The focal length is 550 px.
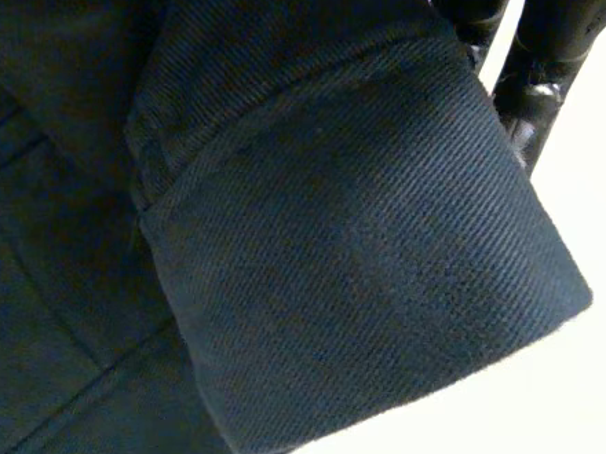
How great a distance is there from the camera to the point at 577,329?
1.689 ft

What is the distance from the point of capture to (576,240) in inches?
20.96

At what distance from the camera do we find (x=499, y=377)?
51.7 centimetres

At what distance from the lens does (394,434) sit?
51.9cm

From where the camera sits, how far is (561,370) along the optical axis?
509 millimetres
